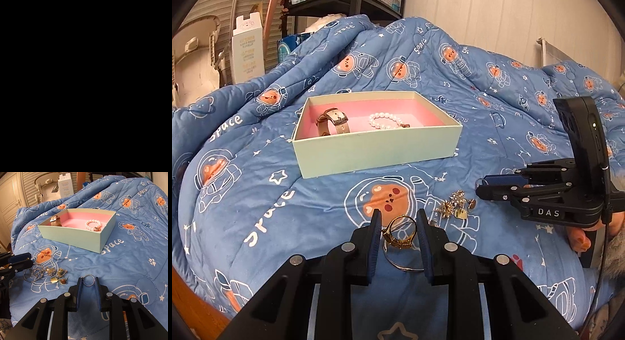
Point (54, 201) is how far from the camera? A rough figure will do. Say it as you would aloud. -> three hundred forty-three millimetres
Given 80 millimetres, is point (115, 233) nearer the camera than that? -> nope
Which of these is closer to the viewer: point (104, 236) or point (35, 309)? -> point (35, 309)
